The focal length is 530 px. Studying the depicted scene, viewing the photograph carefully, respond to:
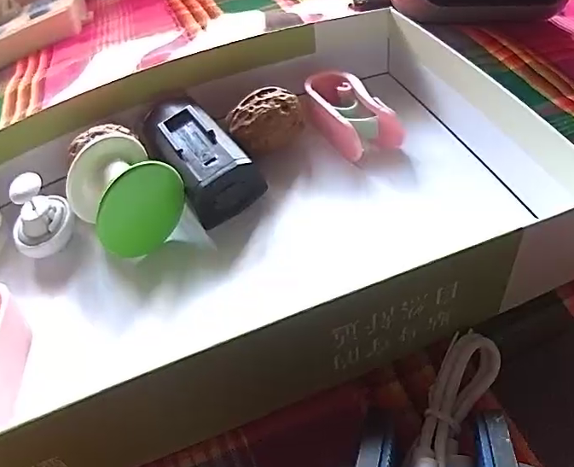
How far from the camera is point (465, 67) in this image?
18.0 centimetres

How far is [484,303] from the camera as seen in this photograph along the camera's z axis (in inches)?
5.16

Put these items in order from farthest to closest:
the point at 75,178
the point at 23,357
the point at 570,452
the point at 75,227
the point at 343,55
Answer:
the point at 343,55, the point at 75,227, the point at 75,178, the point at 23,357, the point at 570,452

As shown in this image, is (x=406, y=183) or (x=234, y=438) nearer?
(x=234, y=438)

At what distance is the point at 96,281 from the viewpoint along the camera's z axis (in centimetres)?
17.5

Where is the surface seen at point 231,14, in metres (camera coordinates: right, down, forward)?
(-0.044, -0.145, 0.332)

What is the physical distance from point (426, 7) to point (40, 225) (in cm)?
22.6

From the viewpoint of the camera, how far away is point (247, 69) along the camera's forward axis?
0.730ft

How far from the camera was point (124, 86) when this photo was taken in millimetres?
209

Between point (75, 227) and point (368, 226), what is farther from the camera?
point (75, 227)

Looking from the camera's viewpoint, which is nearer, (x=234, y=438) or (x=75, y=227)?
(x=234, y=438)

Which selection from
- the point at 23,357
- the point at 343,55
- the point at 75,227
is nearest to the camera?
the point at 23,357

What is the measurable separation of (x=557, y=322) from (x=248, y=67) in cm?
16.1

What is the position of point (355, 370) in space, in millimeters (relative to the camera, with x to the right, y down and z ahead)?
(17, 34, 129)

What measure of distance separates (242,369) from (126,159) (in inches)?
4.03

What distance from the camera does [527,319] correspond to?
0.459 feet

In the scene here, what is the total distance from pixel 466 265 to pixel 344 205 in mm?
70

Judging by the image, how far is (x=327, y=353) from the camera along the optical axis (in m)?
0.12

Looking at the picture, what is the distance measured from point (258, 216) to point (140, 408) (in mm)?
91

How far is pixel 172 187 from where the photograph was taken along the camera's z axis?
0.17 meters

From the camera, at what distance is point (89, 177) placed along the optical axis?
0.18 m

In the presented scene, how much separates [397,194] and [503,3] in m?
0.17

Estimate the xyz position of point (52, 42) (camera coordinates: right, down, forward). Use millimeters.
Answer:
(-190, -148, 364)
